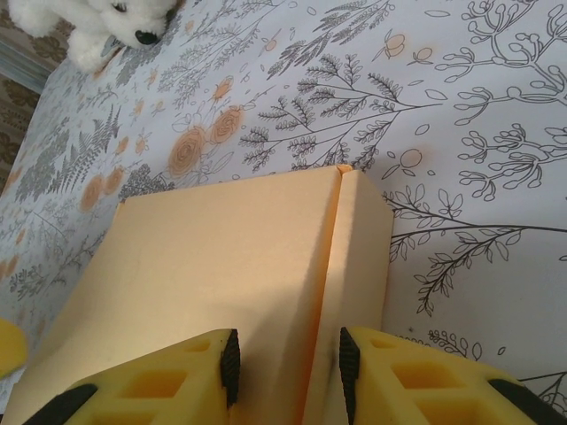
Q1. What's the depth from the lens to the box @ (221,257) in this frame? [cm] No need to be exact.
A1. About 12 centimetres

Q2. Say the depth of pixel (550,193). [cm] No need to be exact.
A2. About 11 centimetres

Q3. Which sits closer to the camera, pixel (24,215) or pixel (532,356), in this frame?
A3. Pixel (532,356)

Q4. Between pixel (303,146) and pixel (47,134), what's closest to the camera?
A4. Pixel (303,146)

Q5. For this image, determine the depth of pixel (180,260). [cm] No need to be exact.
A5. About 13 centimetres

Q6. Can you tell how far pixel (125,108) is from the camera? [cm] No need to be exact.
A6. About 37 centimetres

